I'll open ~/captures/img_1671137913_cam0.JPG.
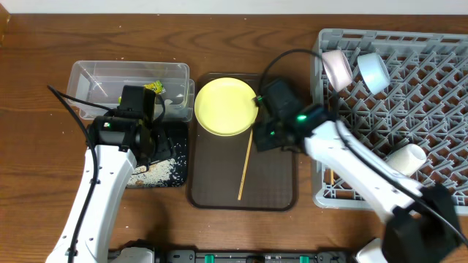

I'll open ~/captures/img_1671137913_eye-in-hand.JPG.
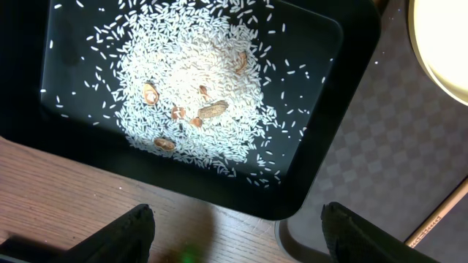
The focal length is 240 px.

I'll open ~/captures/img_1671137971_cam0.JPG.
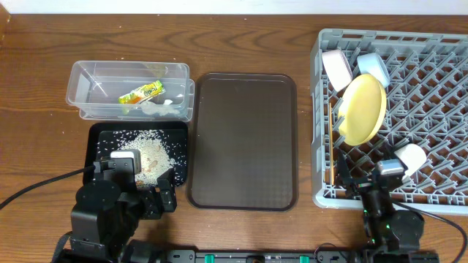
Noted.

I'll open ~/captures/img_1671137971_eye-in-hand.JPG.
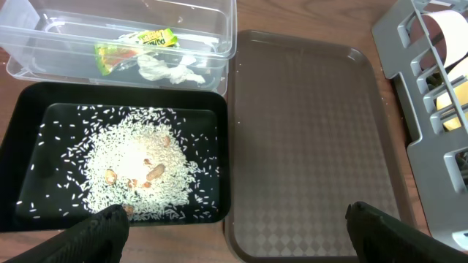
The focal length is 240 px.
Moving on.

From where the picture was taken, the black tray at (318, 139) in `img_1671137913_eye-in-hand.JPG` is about 20.8 cm away.
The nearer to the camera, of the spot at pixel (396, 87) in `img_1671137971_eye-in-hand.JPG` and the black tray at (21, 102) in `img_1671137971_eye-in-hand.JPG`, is the black tray at (21, 102) in `img_1671137971_eye-in-hand.JPG`.
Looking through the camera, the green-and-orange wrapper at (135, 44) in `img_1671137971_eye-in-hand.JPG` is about 30.2 cm away.
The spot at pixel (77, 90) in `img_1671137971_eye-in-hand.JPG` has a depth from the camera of 33.3 cm.
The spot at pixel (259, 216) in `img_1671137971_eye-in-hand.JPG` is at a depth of 33.6 cm.
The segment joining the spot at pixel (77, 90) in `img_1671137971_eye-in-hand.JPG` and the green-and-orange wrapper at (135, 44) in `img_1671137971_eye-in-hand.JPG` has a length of 11.3 cm.
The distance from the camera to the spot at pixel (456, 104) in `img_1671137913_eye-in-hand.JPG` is 21.3 cm.
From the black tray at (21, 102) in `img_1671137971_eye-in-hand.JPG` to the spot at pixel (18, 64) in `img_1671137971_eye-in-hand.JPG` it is 10.0 cm.
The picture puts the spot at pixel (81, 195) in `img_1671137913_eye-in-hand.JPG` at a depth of 25.3 cm.
